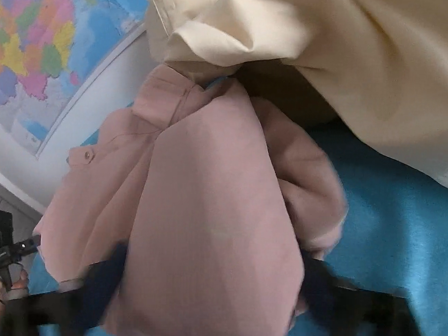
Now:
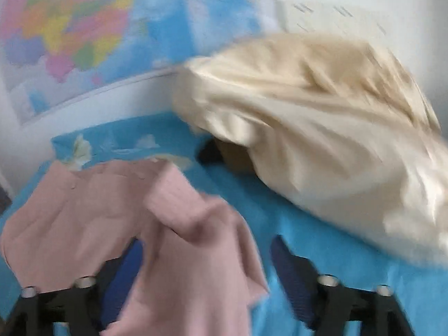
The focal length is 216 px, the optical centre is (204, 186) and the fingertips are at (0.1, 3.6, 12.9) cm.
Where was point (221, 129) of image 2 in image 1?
[215, 36]
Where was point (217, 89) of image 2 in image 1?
[196, 0]
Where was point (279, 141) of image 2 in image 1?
[370, 20]
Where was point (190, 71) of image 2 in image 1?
out of view
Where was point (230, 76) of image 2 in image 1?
out of view
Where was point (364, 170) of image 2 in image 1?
out of view
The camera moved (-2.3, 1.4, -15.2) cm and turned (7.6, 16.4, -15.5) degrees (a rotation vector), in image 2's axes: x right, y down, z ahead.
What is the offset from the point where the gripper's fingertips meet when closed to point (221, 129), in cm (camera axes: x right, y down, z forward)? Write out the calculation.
Same point in image 1: (215, 36)
Lens distortion: too large to triangulate
Estimated depth: about 23.2 cm
Right of the camera: about 1.9 cm
Down from the camera: about -6.3 cm
From the fingertips = (right, down, depth) - fingertips = (1.9, -6.3, 23.2) - (0.1, 3.6, 12.9) = (1.8, -9.9, 10.3) cm
Between the fingers? no
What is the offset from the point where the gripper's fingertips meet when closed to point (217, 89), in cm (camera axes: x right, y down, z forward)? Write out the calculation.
Same point in image 1: (196, 0)
Lens distortion: too large to triangulate
Estimated depth: about 29.0 cm
Right of the camera: about 1.8 cm
Down from the camera: about -14.1 cm
From the fingertips = (right, down, depth) - fingertips = (1.8, -14.1, 29.0) - (0.1, 3.6, 12.9) = (1.7, -17.7, 16.1) cm
Between the fingers? no
